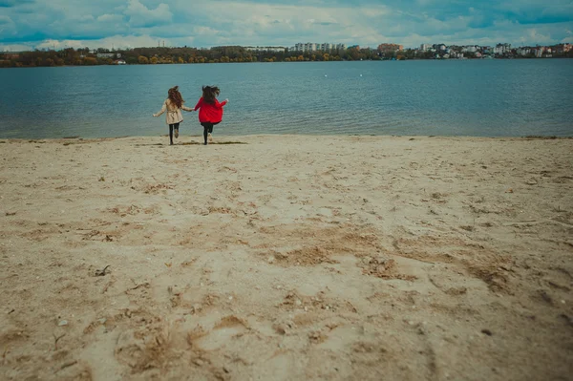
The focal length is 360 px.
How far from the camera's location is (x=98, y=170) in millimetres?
9500

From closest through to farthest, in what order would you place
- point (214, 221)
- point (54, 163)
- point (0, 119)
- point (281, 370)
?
point (281, 370) → point (214, 221) → point (54, 163) → point (0, 119)

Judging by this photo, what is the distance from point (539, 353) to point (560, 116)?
88.8 ft

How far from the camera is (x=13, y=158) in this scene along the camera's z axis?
11.6 meters

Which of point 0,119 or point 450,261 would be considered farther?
point 0,119

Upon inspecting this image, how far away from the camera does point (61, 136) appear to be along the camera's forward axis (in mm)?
21047

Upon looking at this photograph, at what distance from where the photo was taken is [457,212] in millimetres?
6176

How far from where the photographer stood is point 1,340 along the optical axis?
3.46m

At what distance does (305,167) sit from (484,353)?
22.8 feet

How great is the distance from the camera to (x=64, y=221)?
6148mm

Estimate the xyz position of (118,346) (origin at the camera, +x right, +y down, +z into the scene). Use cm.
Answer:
(-158, 147, 337)

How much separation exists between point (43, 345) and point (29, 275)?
1.53 meters

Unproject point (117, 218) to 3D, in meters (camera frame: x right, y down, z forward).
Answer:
(-2.96, 0.49, 6.26)

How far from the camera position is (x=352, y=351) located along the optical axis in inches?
127

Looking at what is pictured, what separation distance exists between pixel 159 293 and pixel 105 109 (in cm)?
3332

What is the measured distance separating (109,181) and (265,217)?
174 inches

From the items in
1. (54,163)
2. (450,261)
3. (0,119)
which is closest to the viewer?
(450,261)

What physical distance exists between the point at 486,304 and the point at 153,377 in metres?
3.37

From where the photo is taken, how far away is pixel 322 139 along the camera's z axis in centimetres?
1658

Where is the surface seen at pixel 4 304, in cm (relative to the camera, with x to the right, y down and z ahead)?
(-316, 127, 399)

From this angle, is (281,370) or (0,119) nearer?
(281,370)

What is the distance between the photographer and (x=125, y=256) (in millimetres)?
4988

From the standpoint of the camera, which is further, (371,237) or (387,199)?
(387,199)
